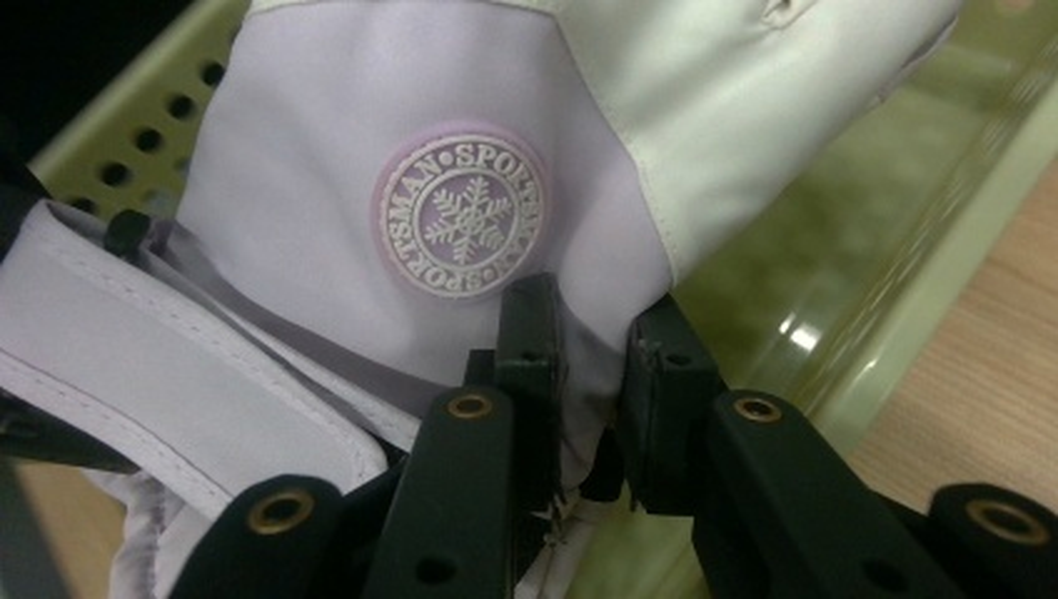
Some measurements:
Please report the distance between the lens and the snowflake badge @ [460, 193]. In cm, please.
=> 9.0 cm
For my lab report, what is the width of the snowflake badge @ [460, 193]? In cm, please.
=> 2.8 cm
